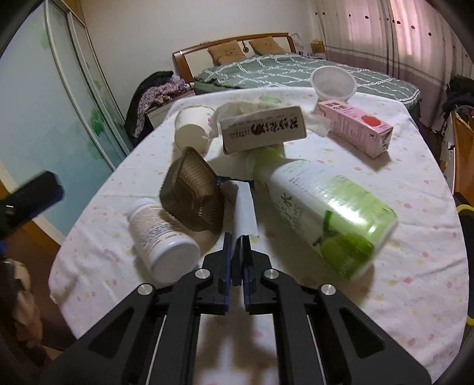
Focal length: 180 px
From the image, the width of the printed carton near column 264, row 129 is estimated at 3.1 cm.
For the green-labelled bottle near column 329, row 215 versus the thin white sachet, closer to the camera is the green-labelled bottle.
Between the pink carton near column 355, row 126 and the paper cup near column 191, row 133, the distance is 23.8 cm.
